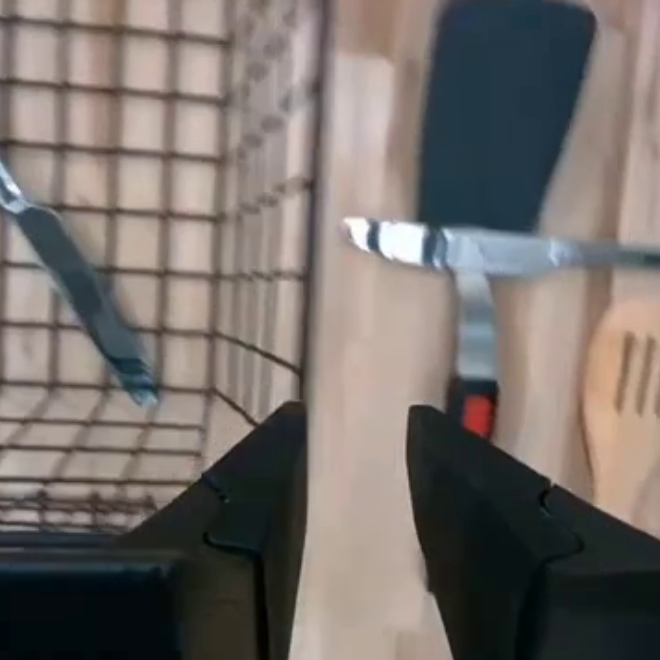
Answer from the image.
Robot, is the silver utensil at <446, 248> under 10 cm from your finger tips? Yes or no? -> No.
